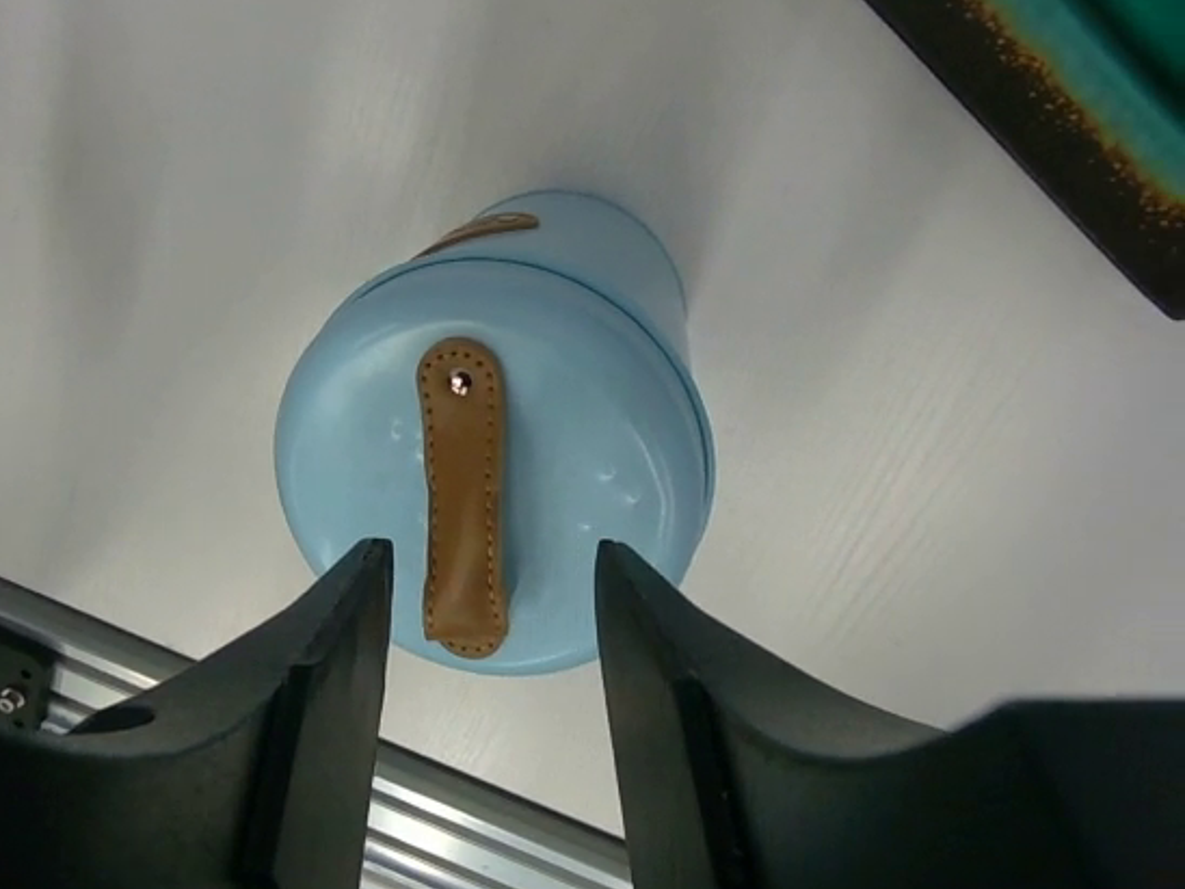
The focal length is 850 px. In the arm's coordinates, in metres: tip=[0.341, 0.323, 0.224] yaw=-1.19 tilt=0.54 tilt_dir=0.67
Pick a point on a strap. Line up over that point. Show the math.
Strap: at (457, 373)
Spot straight below the gripper: (528, 463)
Gap right in the picture ≈ -0.015 m
Gap up in the picture ≈ 0.021 m
Picture right, in the arm's axes = (cos(yaw), sin(yaw)) = (cos(-1.19), sin(-1.19)) = (0.372, -0.928)
Picture up, in the arm's axes = (-sin(yaw), cos(yaw)) = (0.928, 0.372)
Move = gap right × picture right + gap up × picture up = -0.015 × (0.372, -0.928) + 0.021 × (0.928, 0.372) = (0.014, 0.022) m
Target = tip + move = (0.341, 0.323) + (0.014, 0.022) = (0.355, 0.345) m
Distance to move = √(0.014² + 0.022²) = 0.026 m
Lined up to begin with (within 0.02 m)? 0.026 ≥ 0.02, so no
